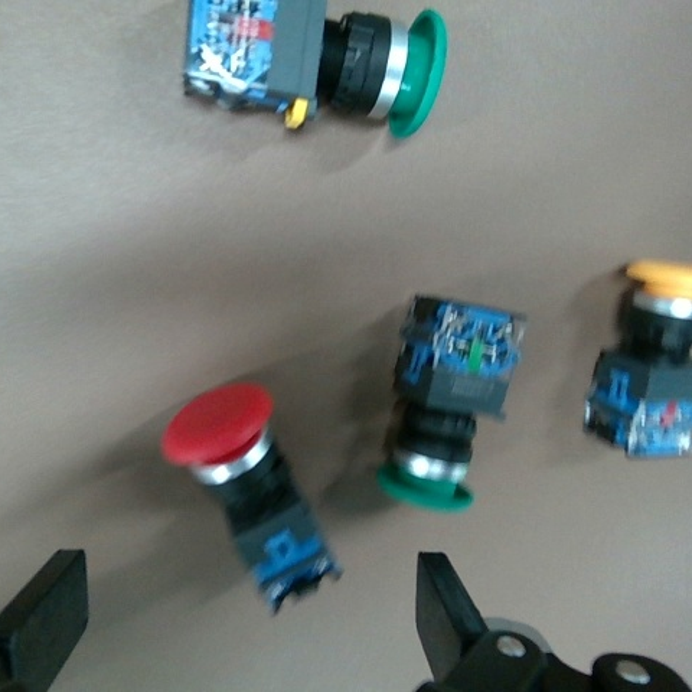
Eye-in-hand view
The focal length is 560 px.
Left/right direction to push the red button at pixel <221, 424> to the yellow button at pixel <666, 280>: right.
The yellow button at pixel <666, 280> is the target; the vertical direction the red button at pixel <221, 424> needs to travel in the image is up.
